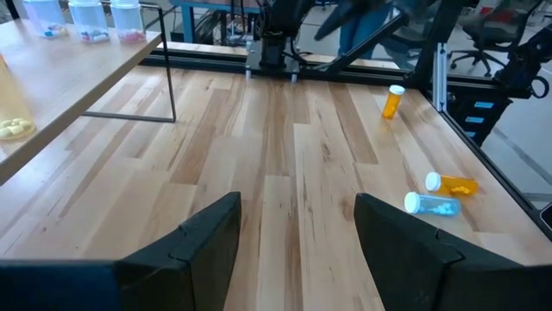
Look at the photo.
[request] Which of the gripper's sides, right or left, faces the blue bottle located at <420, 203> from the wrist camera's view?
[reply] right
[request] To bring the yellow bottle located at <442, 184> within the gripper's grasp, should the gripper travel toward the camera image's right side?
[reply] yes
